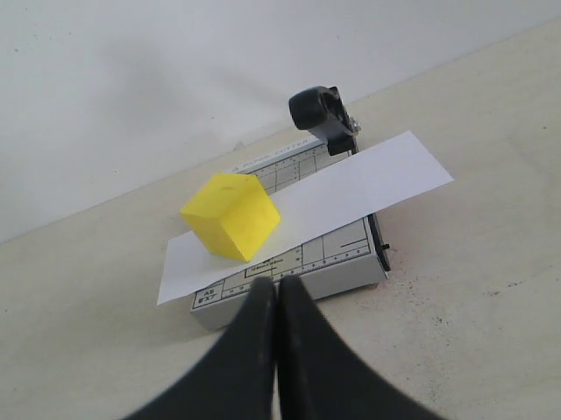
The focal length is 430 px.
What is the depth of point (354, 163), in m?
0.458
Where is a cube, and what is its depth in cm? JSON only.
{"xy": [232, 216], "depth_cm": 39.3}
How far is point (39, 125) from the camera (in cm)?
71.7
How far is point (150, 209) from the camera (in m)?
0.708
